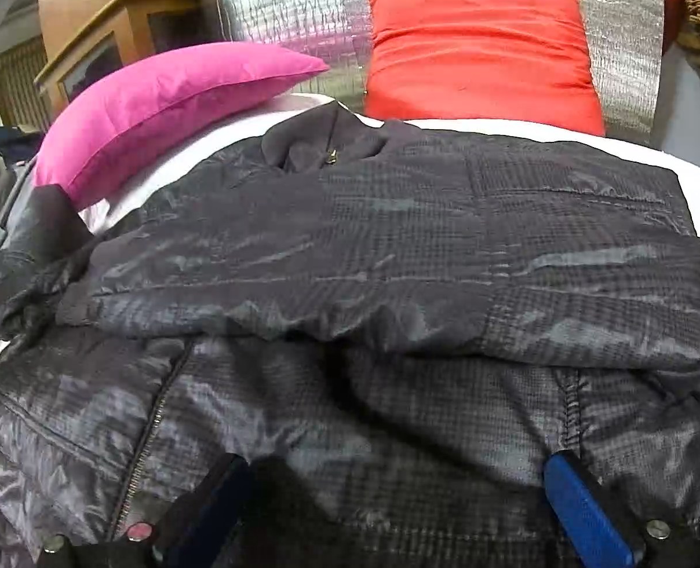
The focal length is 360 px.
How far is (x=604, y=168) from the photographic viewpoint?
0.608 ft

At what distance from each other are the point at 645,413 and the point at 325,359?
0.120 m

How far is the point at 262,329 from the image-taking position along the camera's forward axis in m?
0.142

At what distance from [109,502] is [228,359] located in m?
0.085

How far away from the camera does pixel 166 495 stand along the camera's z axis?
0.102 metres

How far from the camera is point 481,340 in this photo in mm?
110

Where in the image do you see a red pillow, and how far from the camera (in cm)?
(480, 54), 46.4 cm

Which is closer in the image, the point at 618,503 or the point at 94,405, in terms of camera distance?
the point at 618,503

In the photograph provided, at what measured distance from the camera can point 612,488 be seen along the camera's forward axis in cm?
7.0

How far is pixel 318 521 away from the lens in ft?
0.286

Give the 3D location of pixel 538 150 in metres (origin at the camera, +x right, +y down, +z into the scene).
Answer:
(0.138, -0.109, 0.232)

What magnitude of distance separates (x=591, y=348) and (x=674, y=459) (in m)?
0.049

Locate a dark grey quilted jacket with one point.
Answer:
(388, 268)

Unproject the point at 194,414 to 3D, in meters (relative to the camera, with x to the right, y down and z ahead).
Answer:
(-0.064, 0.049, 0.128)

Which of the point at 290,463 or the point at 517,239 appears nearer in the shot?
the point at 290,463

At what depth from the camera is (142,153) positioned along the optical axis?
36.2 cm

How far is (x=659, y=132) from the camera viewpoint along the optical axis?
527 mm

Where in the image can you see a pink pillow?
(156, 111)

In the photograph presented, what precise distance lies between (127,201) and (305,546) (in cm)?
47.5

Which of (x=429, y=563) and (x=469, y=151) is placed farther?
(x=469, y=151)
